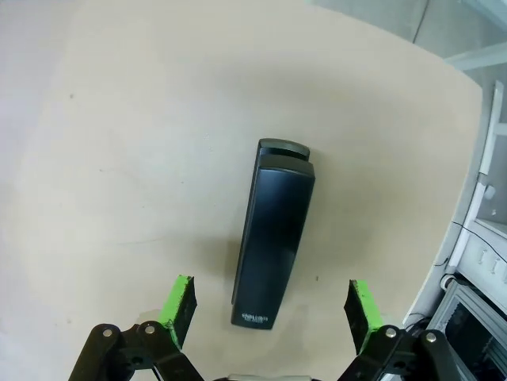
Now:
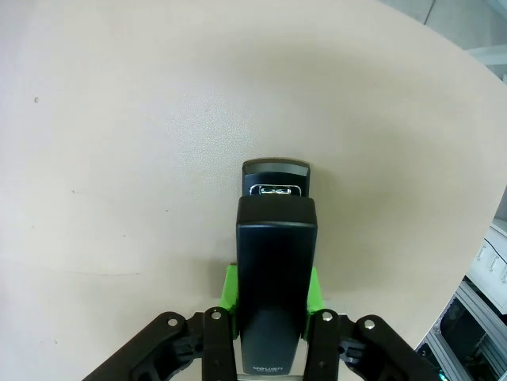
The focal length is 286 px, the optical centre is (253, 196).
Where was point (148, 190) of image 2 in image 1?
[166, 168]
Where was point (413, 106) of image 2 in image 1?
[378, 94]
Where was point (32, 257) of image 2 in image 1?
[56, 237]
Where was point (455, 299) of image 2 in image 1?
[459, 304]
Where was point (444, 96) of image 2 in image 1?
[405, 84]
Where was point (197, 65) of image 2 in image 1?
[205, 69]
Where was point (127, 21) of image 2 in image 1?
[149, 36]
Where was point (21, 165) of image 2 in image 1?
[53, 153]
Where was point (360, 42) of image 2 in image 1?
[330, 46]
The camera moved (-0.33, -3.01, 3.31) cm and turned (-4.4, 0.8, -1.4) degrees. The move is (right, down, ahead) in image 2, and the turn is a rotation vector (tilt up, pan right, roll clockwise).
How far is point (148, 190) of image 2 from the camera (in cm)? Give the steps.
Match in image 1: (166, 168)
Lens distortion: too large to triangulate
Depth ≈ 14.7 cm
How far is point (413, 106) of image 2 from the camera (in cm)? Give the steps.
Match in image 1: (378, 94)
Lens distortion: too large to triangulate
Depth ≈ 12.9 cm
